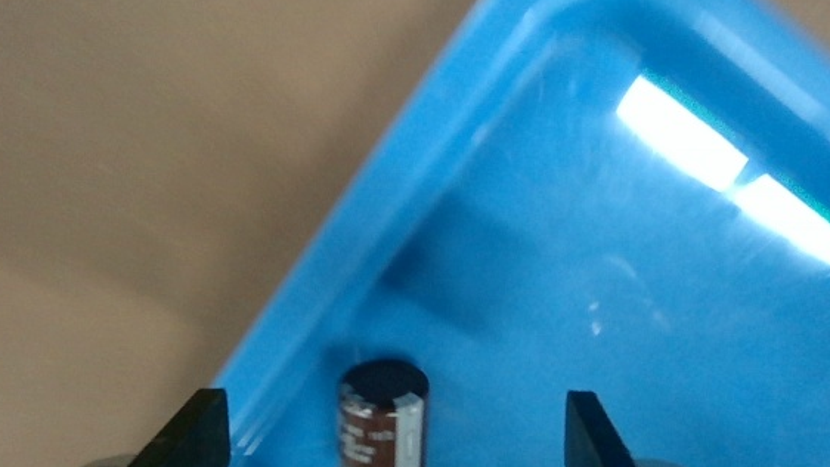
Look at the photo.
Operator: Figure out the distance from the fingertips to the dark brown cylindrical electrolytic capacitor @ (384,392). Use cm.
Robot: 1.2
